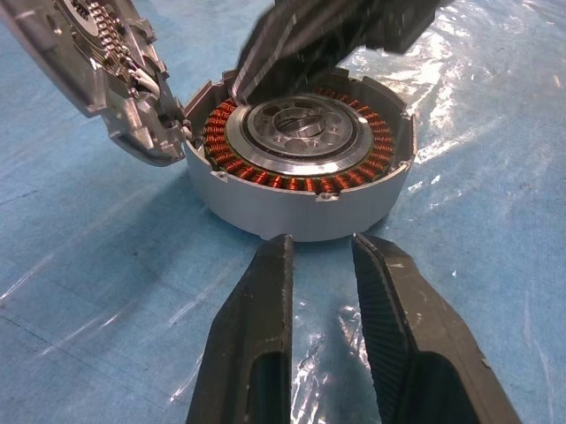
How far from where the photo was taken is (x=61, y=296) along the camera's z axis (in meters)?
0.113

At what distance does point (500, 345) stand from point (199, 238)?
11.0 centimetres

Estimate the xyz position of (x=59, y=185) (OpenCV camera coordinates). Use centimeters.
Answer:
(-9.8, -1.2, 14.9)

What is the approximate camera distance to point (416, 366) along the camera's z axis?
6.1 centimetres

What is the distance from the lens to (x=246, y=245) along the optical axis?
134mm

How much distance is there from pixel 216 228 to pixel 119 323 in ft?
0.159

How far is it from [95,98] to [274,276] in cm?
5.4

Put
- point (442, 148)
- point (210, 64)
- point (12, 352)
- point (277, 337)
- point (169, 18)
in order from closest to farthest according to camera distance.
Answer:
point (277, 337)
point (12, 352)
point (442, 148)
point (210, 64)
point (169, 18)

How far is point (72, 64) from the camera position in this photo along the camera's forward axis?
0.223ft

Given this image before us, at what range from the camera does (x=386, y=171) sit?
0.432ft

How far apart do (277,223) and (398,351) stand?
0.207 feet

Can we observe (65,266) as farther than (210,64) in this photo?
No

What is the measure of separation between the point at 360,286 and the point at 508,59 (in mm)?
282

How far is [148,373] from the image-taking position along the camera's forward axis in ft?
0.327

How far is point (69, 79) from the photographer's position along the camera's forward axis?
0.066 metres

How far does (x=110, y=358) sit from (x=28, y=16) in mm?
88

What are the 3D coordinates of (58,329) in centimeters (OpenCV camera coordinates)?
(-7.0, 3.6, 10.6)

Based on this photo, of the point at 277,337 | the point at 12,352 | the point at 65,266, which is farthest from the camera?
the point at 65,266

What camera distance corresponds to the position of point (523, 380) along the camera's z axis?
0.104 meters

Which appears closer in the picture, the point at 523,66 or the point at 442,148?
the point at 442,148

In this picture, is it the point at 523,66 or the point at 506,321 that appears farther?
the point at 523,66

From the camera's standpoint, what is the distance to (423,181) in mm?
165

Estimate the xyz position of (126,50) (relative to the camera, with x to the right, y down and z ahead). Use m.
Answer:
(-0.050, -0.051, 0.107)
